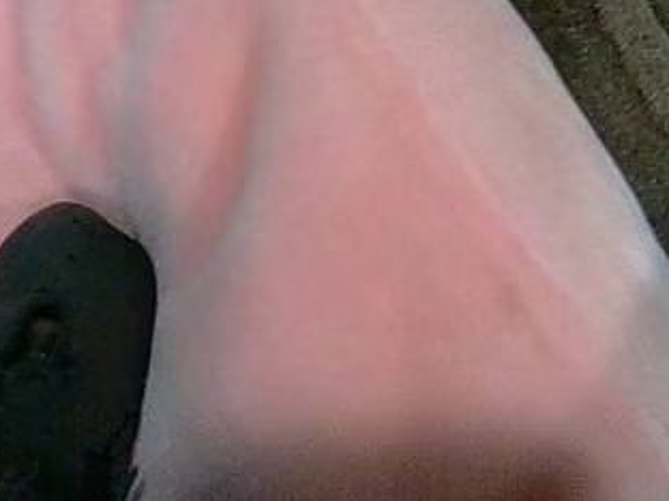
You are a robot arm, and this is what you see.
What's the z-distance of the spot at x=217, y=290 from the camera?
Answer: 3.1 in.
I'd like to know the distance between the spot at x=397, y=339 and the spot at x=217, y=290.
Answer: About 0.7 in apart.
Could you figure out which of the spot at x=472, y=326 and the spot at x=99, y=140 is farther away?
Answer: The spot at x=99, y=140, by depth.
distance from camera to the spot at x=288, y=461?
Answer: Roughly 2.9 in.
